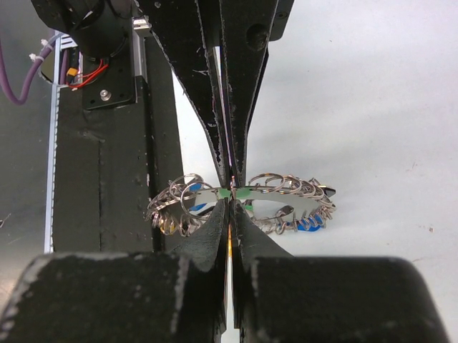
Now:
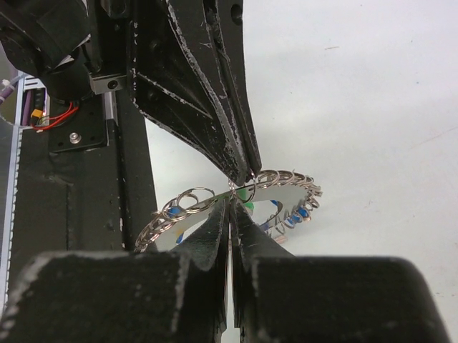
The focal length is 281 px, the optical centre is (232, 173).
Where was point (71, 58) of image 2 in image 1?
[94, 13]
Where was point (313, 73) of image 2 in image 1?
[359, 18]
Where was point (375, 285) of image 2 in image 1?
on the gripper
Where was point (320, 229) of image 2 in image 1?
[353, 193]
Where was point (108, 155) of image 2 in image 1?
[136, 112]
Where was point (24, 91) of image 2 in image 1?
[61, 51]
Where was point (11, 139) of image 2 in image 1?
[51, 97]
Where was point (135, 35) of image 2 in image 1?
moved
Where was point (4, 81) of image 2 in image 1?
[43, 41]
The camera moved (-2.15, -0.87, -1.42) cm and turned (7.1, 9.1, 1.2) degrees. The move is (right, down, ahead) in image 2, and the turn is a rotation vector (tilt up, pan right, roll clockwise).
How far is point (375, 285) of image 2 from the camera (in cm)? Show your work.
In image 1: it moves with the camera, so can't triangulate
Depth ≈ 3.2 cm
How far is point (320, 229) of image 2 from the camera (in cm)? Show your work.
In image 1: (353, 193)
Lens distortion: small
With the camera's turn undone = (353, 193) rotated by (-7.1, -9.1, -1.2) degrees = (305, 225)
Parallax in x = 305 - 320 = -15 px
Pixels from centre = 305 - 232 = 73 px
Depth = (focal length × move right - pixels from centre × move ahead) / parallax = (281 × (-2.15) - 73 × (-1.42)) / (-15) = (-604.15 - (-103.66)) / (-15) = -500.49 / (-15) = 33.4 cm
